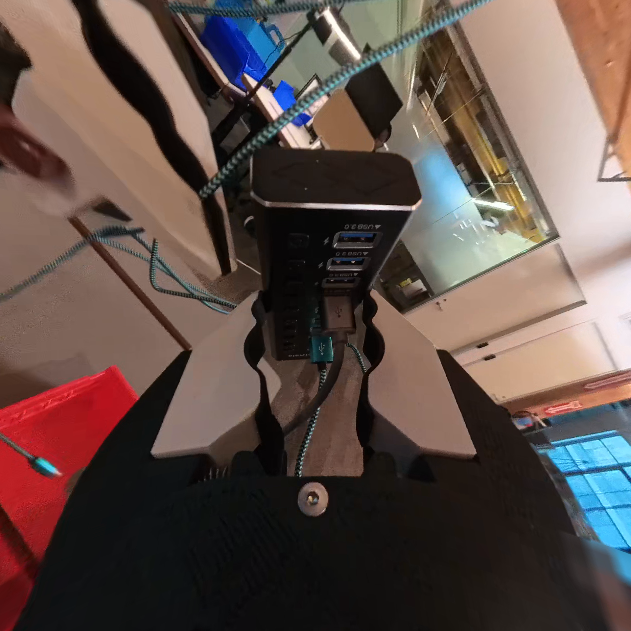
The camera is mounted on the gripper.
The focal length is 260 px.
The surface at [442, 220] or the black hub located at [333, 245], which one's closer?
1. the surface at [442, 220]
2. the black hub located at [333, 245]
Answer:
2.
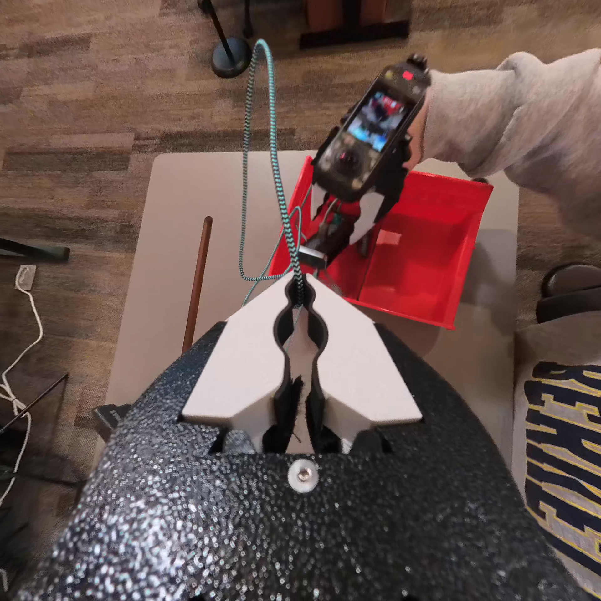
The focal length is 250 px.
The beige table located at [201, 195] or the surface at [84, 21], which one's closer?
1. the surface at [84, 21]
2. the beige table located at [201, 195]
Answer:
2.
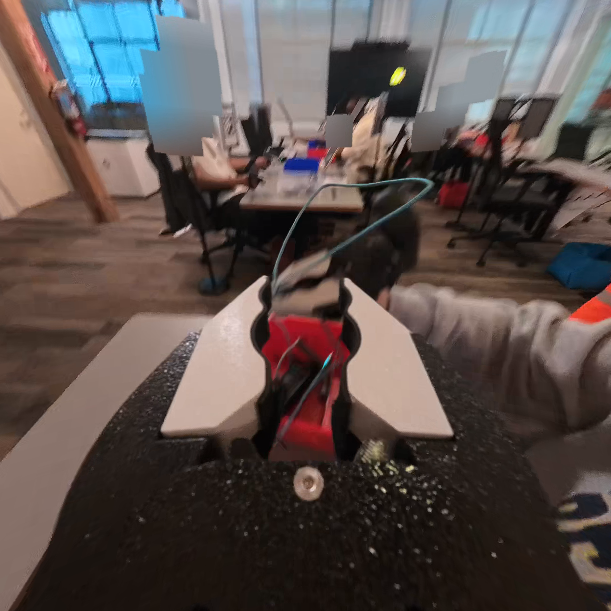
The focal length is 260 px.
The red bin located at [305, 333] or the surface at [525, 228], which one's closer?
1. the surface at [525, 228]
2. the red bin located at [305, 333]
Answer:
2.
